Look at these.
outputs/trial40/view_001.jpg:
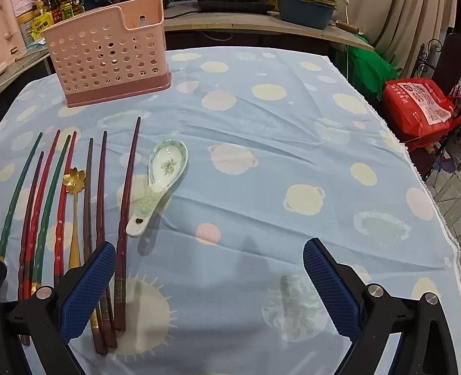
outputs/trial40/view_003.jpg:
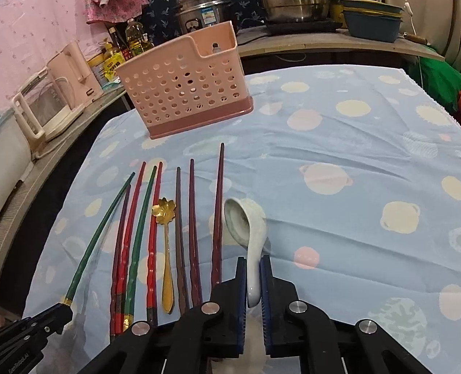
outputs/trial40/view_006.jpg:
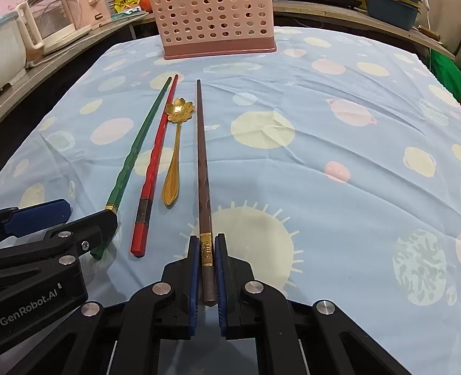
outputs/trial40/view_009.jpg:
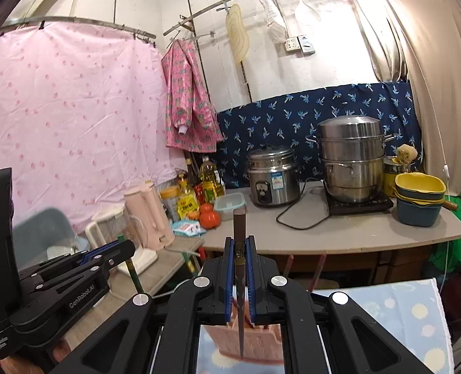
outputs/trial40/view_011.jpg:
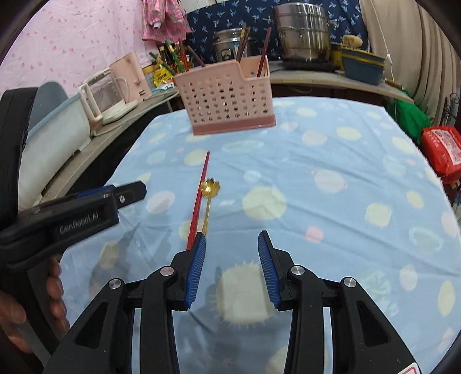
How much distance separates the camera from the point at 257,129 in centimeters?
Around 34.3 centimeters
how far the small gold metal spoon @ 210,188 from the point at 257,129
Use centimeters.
Around 18.0 centimeters
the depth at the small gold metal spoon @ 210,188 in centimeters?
Around 24.0 centimeters
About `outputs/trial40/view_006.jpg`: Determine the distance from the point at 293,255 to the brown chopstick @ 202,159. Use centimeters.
Around 9.4 centimeters
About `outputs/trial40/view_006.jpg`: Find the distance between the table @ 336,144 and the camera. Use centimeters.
Around 16.9 centimeters
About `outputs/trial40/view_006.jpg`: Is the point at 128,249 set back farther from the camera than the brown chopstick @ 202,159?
Nope
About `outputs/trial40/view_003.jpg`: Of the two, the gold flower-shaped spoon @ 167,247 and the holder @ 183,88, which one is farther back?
The holder
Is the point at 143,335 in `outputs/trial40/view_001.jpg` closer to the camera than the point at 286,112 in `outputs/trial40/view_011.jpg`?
Yep
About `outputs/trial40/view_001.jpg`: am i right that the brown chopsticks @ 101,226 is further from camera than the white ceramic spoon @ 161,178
Nope
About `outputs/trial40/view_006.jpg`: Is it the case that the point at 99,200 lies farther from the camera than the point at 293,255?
Yep
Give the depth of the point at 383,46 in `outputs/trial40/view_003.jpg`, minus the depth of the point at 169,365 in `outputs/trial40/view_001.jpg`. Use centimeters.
34.4 centimeters
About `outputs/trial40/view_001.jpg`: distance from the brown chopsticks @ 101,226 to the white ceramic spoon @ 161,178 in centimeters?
Around 7.3 centimeters
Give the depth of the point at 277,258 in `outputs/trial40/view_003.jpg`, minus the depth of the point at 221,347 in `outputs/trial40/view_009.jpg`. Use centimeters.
-13.1 centimeters
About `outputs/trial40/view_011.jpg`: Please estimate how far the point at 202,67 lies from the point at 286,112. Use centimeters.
Around 21.7 centimeters
